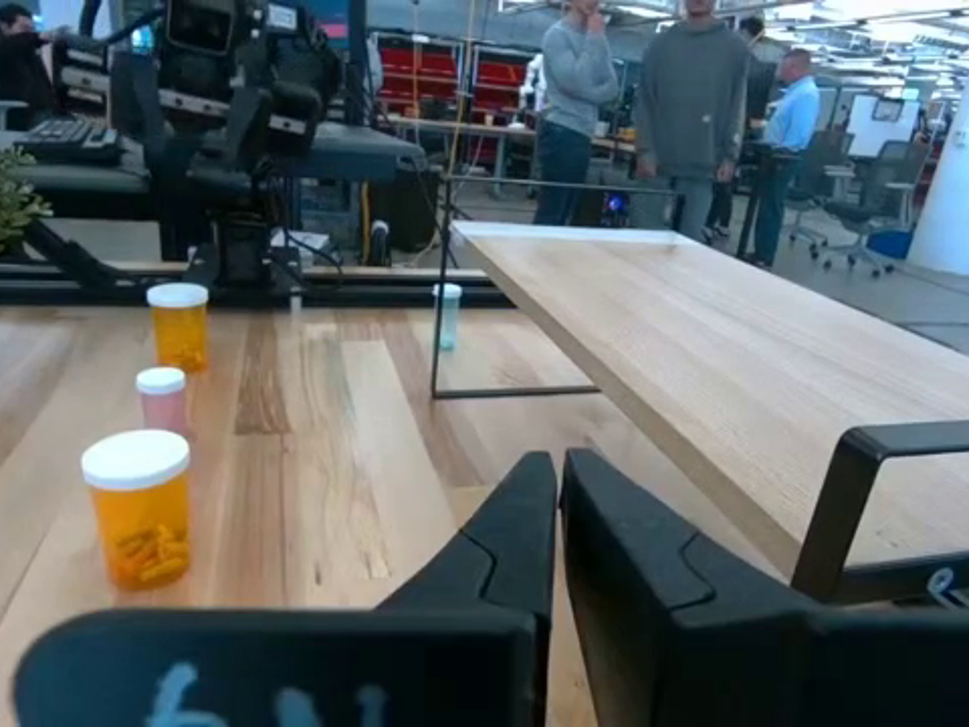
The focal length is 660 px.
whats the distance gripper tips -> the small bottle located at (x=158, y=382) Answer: 35.2 cm
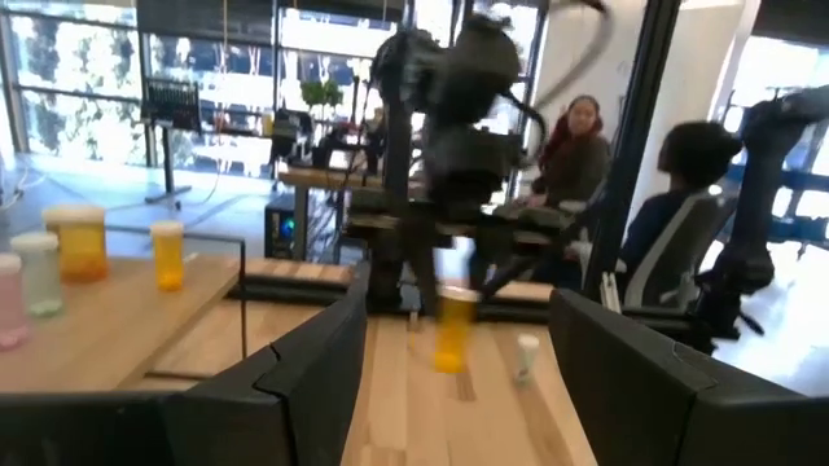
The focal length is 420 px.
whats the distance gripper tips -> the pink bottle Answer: 34.1 cm
